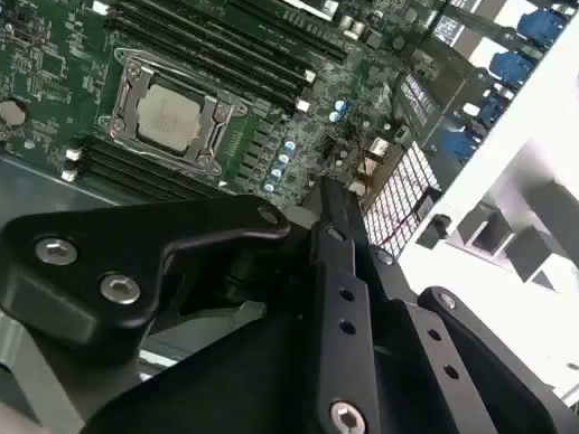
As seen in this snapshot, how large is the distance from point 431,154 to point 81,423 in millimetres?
213

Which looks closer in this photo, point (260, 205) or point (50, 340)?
point (50, 340)

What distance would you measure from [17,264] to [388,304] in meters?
0.08

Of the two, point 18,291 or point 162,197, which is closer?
point 18,291

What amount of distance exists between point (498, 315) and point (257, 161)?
0.988 feet

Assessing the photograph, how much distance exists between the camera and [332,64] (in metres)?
0.32

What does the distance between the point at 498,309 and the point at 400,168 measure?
23.9 cm

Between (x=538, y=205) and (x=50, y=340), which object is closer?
(x=50, y=340)

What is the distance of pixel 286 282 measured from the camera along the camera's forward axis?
11.3 centimetres

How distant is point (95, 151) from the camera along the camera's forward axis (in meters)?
0.36

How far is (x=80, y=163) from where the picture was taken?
0.36 meters

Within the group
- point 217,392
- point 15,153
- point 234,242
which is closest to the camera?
point 217,392

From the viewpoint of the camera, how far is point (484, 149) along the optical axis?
189 mm

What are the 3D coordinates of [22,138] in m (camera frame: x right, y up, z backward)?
(-0.216, 0.064, -0.363)

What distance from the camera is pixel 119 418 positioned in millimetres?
57

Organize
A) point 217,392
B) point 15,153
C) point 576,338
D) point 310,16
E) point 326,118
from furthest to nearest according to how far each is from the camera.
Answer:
1. point 576,338
2. point 15,153
3. point 326,118
4. point 310,16
5. point 217,392

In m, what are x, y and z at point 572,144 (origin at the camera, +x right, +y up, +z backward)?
(0.227, 0.058, -0.348)

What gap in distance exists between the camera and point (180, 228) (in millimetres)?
93

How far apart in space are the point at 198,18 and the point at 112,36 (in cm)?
6.4

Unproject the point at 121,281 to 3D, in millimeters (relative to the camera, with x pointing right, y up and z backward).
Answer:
(-28, -11, -73)

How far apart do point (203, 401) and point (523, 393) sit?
0.230 feet

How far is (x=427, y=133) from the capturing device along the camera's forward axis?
23.1cm

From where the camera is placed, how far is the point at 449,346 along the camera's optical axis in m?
0.09
